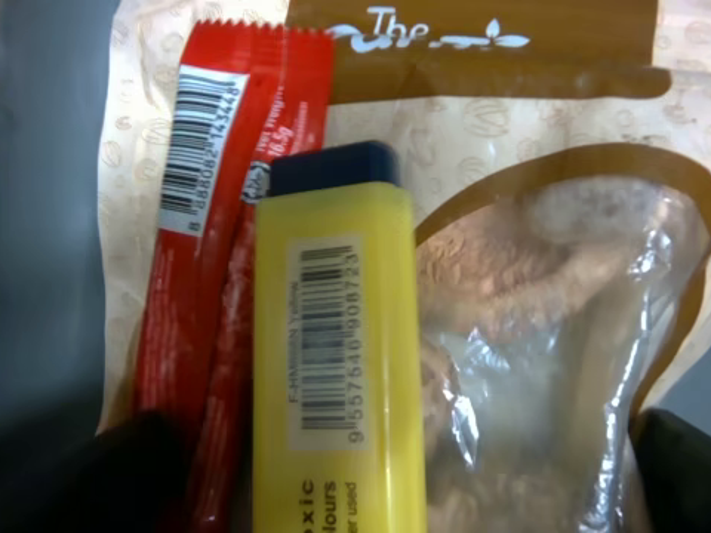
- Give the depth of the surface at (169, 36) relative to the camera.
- Estimated at 10.3 centimeters.
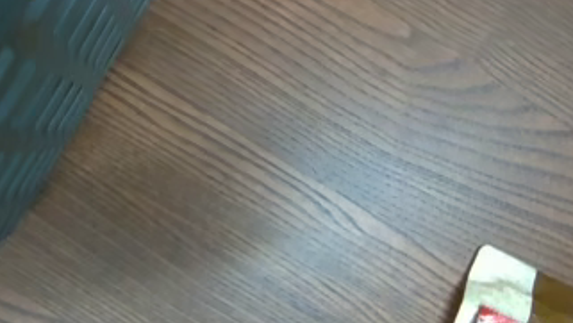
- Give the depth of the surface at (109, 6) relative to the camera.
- Estimated at 26.3 centimeters.
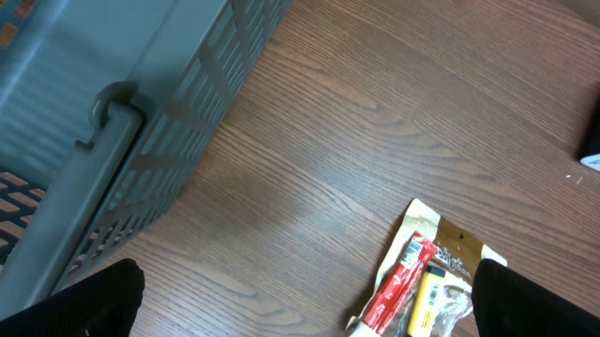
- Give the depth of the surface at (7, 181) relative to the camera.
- Estimated at 31.1 centimeters.
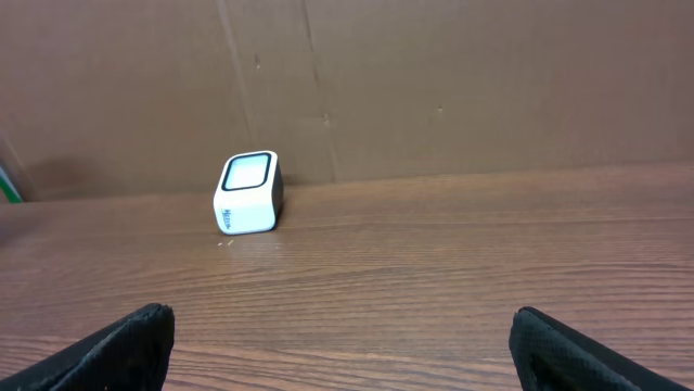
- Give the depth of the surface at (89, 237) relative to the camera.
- Estimated at 60.6 centimeters.
